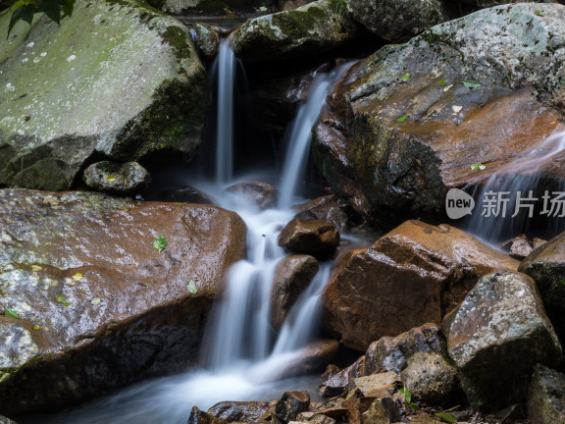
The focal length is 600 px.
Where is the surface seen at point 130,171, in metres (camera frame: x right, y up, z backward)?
(-1.46, 0.39, -5.69)

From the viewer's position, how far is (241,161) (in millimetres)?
7518

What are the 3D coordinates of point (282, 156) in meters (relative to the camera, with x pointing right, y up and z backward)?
(-0.01, 0.68, -7.27)

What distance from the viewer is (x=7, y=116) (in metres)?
6.29

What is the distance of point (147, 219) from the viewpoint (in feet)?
17.8

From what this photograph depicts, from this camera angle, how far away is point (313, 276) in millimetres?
5194

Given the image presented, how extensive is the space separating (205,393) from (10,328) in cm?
152

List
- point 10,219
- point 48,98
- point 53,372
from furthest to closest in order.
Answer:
point 48,98, point 10,219, point 53,372

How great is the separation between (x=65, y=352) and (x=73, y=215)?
1.50m

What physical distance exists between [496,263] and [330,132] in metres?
2.49

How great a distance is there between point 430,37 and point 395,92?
29.9 inches

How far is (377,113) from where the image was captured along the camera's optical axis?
224 inches

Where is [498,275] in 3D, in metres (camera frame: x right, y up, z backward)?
(1.29, -0.38, -3.60)

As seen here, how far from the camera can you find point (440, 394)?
3.49 metres

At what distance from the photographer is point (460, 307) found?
3.68 m

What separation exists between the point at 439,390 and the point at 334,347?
4.53ft

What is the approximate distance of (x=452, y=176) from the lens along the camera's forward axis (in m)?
4.96

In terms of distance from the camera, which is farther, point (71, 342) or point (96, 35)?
point (96, 35)

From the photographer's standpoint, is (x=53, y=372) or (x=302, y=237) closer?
(x=53, y=372)

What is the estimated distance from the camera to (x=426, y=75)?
5953 mm

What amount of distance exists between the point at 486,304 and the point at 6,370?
3.16 m

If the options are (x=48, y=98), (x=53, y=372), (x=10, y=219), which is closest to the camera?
(x=53, y=372)
